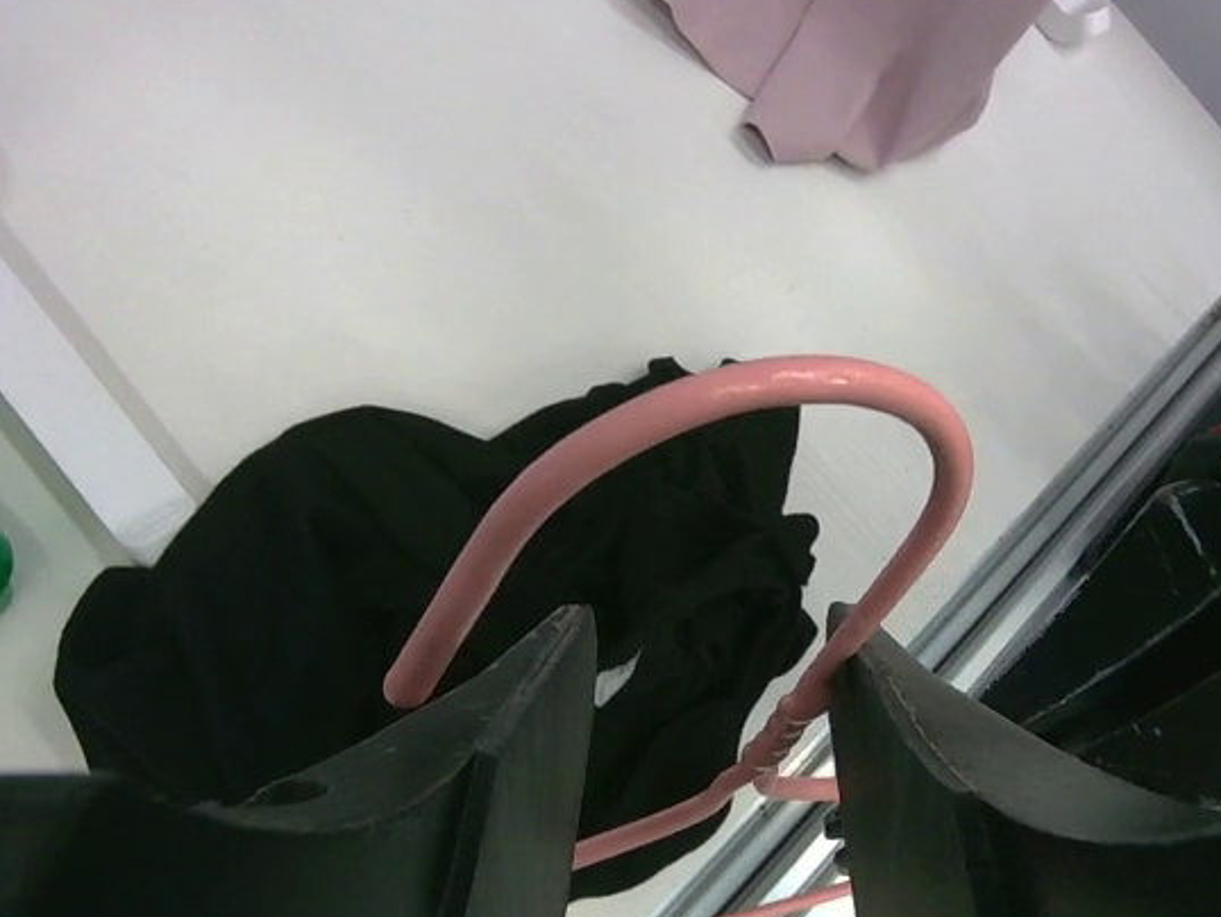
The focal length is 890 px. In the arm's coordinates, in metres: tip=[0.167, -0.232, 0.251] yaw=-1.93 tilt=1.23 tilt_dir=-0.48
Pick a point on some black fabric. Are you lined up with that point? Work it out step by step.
Black fabric: pixel (219, 670)
Spot straight below the gripper: (526, 747)
Offset right in the image ≈ -0.110 m
Offset up in the image ≈ 0.016 m
Image right, in the arm's axes = (cos(yaw), sin(yaw)) = (cos(-1.93), sin(-1.93)) = (-0.352, -0.936)
Image up, in the arm's axes = (-sin(yaw), cos(yaw)) = (0.936, -0.352)
Move = offset right · image right + offset up · image up = -0.110 · (-0.352, -0.936) + 0.016 · (0.936, -0.352) = (0.054, 0.097) m
New position = tip + move = (0.167, -0.232) + (0.054, 0.097) = (0.221, -0.135) m
Distance to move = √(0.054² + 0.097²) = 0.111 m
Lined up (within 0.02 m)? 0.111 ≥ 0.02, so no
